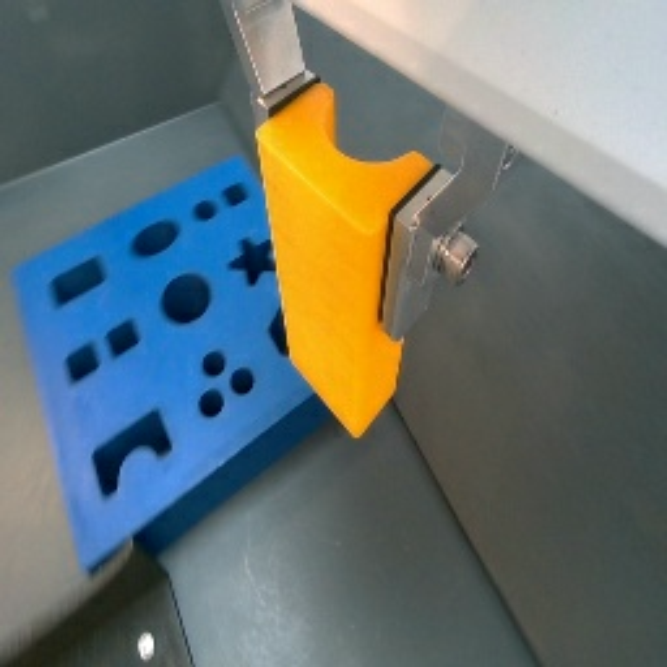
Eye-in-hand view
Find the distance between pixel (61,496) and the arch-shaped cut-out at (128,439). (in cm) 8
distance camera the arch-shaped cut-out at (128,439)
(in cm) 30
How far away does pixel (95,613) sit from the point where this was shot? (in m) 0.26
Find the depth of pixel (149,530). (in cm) 27
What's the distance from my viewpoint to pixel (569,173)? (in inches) 3
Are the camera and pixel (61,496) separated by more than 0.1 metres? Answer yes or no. yes
